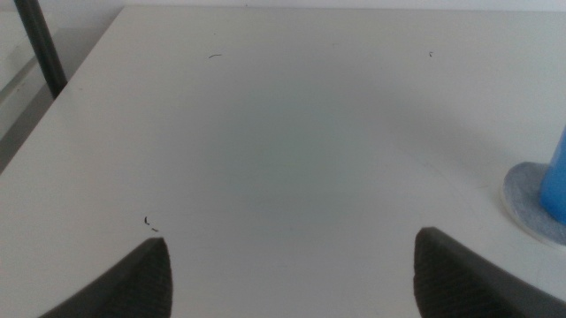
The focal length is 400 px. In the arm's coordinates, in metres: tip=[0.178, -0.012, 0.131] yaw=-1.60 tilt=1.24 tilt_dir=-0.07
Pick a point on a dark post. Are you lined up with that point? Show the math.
Dark post: at (40, 49)
Spot straight below the gripper: below the image
Gap right in the image ≈ -0.227 m
Gap up in the image ≈ 0.295 m
Image right, in the arm's axes = (cos(yaw), sin(yaw)) = (cos(-1.60), sin(-1.60)) = (-0.029, -1.000)
Image up, in the arm's axes = (-sin(yaw), cos(yaw)) = (1.000, -0.029)
Move = gap right × image right + gap up × image up = -0.227 × (-0.029, -1.000) + 0.295 × (1.000, -0.029) = (0.302, 0.218) m
Target = tip + move = (0.178, -0.012) + (0.302, 0.218) = (0.480, 0.206) m
Distance to move = √(0.302² + 0.218²) = 0.372 m
Lined up (within 0.02 m)? 0.372 ≥ 0.02, so no
